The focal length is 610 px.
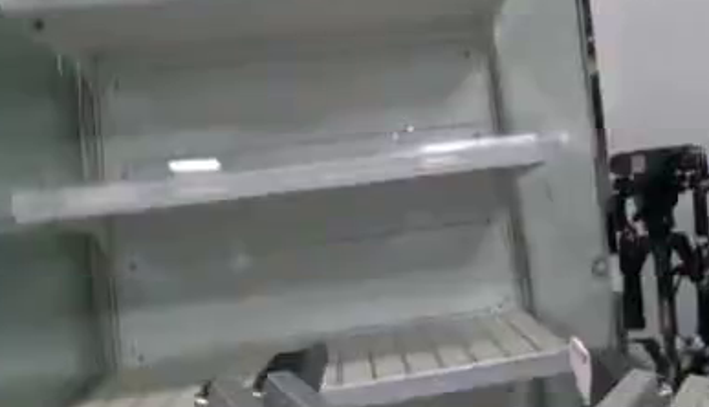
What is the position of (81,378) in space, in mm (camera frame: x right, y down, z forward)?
(-532, 345, 1241)

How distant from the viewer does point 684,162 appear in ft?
3.42

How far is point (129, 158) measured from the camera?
134.1 centimetres

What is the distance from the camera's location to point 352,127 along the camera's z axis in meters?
1.38

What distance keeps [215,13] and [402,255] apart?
62.3 centimetres

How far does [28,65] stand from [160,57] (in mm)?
265

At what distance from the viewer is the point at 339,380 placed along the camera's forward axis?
39.48 inches

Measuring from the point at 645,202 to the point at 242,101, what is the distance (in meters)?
0.88

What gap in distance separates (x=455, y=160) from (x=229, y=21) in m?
0.52

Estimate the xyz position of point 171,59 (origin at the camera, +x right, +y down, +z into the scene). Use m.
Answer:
(-0.388, -0.309, 1.345)

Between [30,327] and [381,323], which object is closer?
[30,327]

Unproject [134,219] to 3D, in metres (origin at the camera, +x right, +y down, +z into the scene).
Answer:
(-0.459, 0.033, 1.327)

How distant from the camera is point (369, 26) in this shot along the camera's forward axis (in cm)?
130.4

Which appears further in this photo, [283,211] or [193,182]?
[283,211]

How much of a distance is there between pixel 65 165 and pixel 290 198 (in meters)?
0.45

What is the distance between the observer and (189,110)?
4.440ft

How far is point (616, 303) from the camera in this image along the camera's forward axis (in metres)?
0.89

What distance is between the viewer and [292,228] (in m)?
1.34

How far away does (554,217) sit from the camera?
108.1 cm

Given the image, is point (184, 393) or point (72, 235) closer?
point (184, 393)

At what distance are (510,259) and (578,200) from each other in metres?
0.39
